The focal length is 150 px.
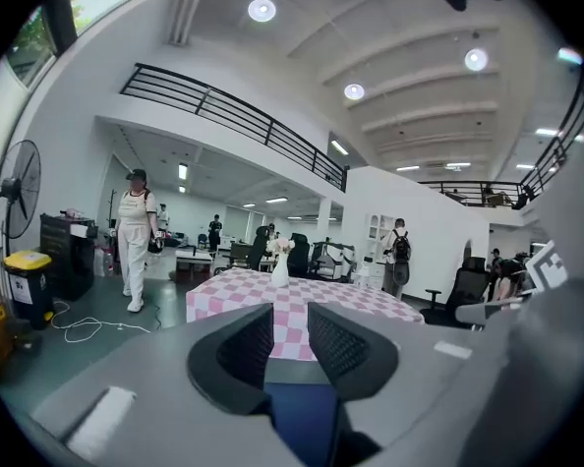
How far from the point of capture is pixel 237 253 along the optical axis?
4944mm

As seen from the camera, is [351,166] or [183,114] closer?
[183,114]

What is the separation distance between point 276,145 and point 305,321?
3.579 meters

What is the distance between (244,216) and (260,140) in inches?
141.93

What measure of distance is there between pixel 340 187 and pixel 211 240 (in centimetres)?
495.1

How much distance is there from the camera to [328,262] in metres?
3.168

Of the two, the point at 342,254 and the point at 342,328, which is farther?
the point at 342,254

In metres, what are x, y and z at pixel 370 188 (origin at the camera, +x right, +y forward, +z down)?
(2.324, 4.003, -1.348)

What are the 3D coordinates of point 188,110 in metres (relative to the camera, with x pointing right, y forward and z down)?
(-1.868, 1.862, -2.220)

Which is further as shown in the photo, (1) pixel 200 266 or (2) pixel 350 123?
(2) pixel 350 123

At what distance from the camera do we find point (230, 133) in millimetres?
2270

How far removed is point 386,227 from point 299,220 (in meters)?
3.685

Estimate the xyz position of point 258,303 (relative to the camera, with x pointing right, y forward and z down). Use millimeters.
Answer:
(-149, 606, 307)

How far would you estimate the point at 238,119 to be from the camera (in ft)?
8.188

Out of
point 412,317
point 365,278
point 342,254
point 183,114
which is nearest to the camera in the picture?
point 412,317

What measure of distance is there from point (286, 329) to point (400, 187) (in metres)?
4.459

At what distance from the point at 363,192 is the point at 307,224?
104.40 inches

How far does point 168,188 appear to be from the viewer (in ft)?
15.376

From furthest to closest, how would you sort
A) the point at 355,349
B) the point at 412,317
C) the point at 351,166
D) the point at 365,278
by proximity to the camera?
the point at 351,166
the point at 365,278
the point at 412,317
the point at 355,349

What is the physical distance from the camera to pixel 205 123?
1.966 meters

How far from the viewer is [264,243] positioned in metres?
1.947

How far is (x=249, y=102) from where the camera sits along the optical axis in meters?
2.557

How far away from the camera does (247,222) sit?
236.72 inches
